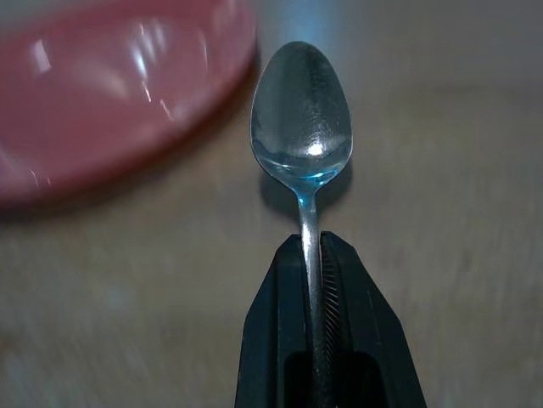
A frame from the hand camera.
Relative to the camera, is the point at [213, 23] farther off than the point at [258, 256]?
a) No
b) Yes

b) Yes

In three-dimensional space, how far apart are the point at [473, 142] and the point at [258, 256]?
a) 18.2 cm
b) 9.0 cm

b) 9.0 cm

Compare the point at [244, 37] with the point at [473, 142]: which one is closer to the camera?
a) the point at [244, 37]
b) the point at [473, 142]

b) the point at [473, 142]

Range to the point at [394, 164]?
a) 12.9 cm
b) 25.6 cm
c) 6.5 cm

a) 12.9 cm

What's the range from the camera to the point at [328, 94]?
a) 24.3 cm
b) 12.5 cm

b) 12.5 cm

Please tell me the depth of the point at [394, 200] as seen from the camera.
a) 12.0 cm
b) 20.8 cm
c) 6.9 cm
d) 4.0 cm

a) 12.0 cm

